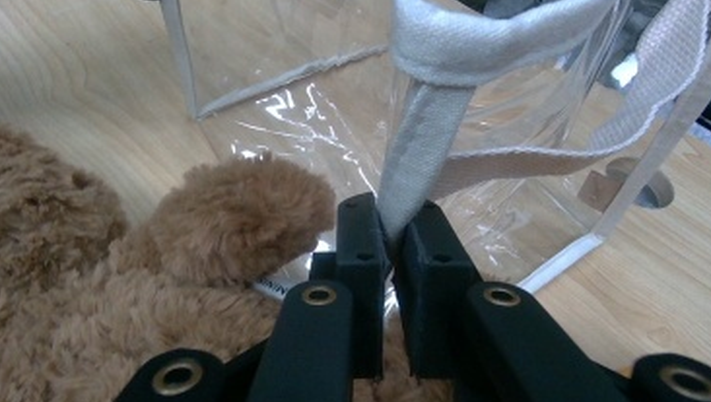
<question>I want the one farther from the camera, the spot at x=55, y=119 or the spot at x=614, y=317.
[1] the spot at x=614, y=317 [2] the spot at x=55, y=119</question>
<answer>[2]</answer>
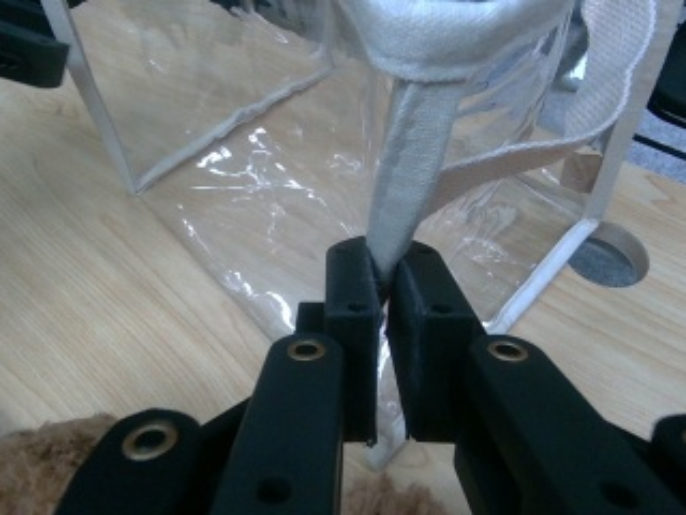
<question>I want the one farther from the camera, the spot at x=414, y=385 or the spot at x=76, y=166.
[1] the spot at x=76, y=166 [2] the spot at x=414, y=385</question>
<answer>[1]</answer>
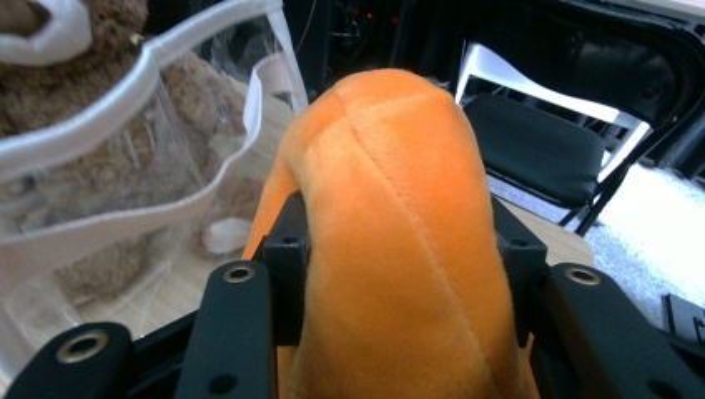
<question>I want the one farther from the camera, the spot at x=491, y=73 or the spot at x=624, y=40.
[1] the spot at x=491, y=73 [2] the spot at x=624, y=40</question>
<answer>[1]</answer>
